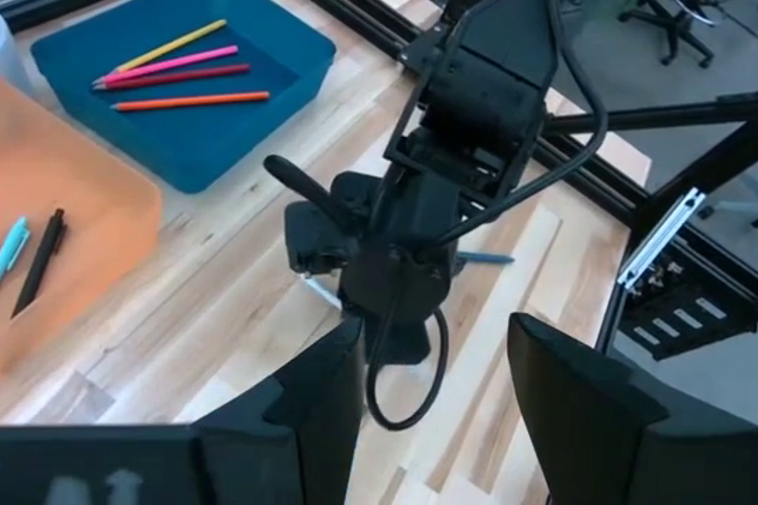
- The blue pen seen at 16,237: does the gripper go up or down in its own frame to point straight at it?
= down
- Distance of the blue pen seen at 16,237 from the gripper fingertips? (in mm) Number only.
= 423
